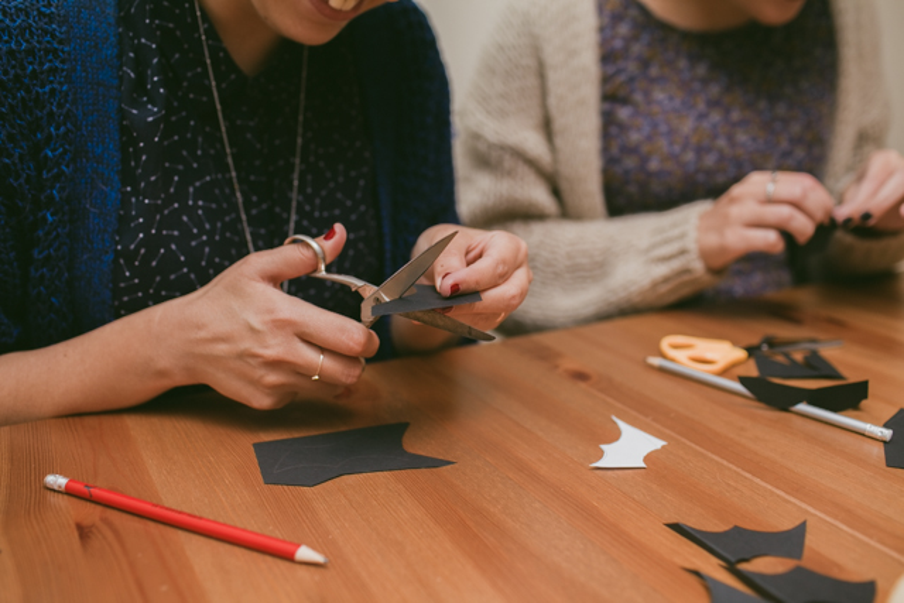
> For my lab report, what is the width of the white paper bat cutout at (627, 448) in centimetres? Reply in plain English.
That'd be about 4.7 cm.
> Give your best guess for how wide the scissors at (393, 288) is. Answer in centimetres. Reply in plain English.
Looks like 8.0 cm.
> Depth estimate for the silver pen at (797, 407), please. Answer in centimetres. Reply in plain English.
I'd say 59.1 cm.
